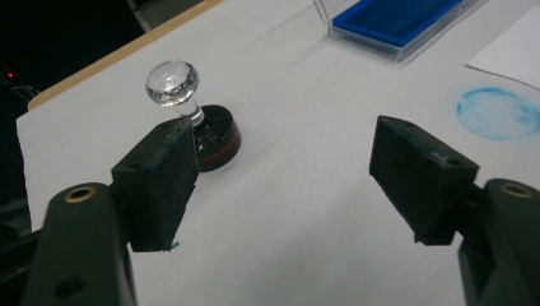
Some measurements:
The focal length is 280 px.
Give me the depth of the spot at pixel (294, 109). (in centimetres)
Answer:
23.3 cm or so.
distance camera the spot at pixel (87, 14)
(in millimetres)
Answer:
1381 mm or so.
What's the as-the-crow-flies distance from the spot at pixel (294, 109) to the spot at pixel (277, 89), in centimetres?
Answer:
Estimated: 3.4 cm.
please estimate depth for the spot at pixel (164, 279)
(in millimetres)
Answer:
Around 165 mm.
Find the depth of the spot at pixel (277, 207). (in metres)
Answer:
The camera is 0.178 m from the spot at pixel (277, 207).
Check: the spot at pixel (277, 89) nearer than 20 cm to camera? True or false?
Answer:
false
